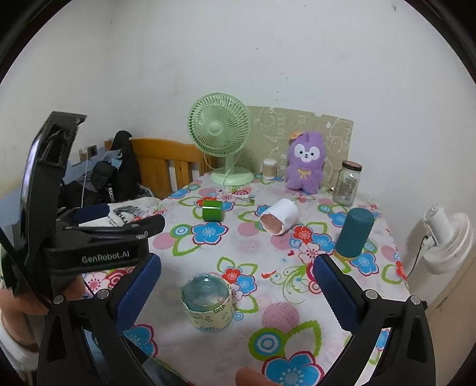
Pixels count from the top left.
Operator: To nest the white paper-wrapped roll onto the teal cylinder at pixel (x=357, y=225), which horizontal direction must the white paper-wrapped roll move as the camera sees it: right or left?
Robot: Right
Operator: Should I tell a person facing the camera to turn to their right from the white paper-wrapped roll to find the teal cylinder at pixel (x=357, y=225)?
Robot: No
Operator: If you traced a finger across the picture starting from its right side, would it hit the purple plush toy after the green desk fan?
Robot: No
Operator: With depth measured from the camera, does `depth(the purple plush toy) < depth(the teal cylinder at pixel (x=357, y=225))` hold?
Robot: No
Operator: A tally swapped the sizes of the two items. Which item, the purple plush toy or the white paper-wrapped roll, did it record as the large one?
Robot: The white paper-wrapped roll
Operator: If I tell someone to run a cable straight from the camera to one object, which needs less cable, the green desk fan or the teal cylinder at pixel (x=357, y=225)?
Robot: The teal cylinder
